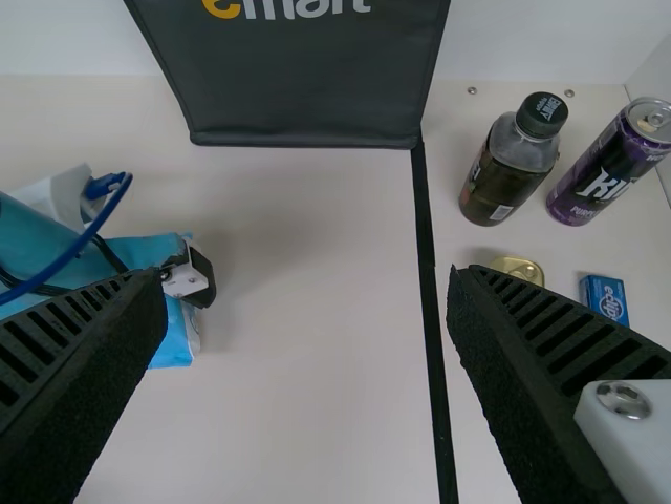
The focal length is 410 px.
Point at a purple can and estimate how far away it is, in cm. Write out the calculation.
Pixel: (634, 142)
Edges: (593, 142), (633, 182)
Span in the image = sqrt((633 - 593)**2 + (182 - 142)**2) = 57 px
Physical span ~ 5.5 cm
Depth = focal length * physical span / span in the image = 410 * 5.5 / 57 = 39.6 cm
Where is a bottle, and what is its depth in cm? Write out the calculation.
Pixel: (518, 154)
Edges: (484, 144), (546, 175)
Span in the image = sqrt((546 - 484)**2 + (175 - 144)**2) = 69 px
Physical span ~ 6.6 cm
Depth = focal length * physical span / span in the image = 410 * 6.6 / 69 = 39.2 cm
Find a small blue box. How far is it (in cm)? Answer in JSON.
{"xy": [602, 293], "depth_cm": 43.3}
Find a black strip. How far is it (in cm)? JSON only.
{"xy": [427, 242], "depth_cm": 48.9}
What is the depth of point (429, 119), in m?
0.569
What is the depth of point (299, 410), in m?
0.409
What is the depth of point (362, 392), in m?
0.417
